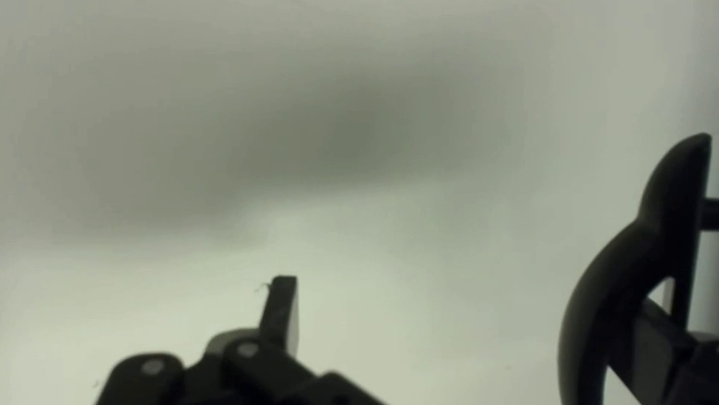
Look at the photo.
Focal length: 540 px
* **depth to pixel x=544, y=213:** 0.236 m
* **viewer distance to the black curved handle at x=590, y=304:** 0.158 m
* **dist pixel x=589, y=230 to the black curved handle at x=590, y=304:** 0.096 m
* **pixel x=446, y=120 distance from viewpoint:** 0.212 m
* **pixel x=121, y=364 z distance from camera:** 0.105 m
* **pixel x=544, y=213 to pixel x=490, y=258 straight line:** 0.030 m
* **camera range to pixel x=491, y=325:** 0.239 m
